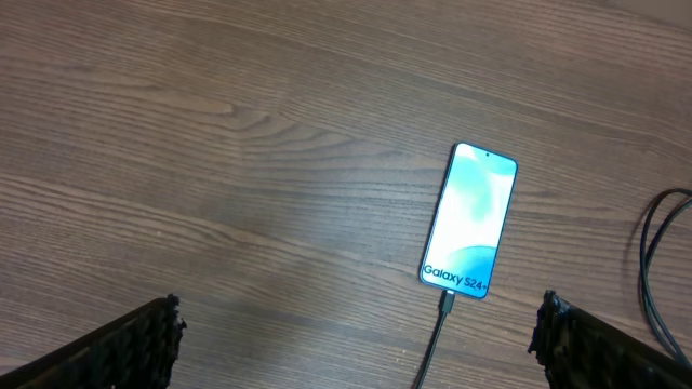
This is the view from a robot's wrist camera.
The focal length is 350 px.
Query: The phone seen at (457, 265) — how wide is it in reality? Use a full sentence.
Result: The estimated width of the phone seen at (457, 265) is 7.5 cm.
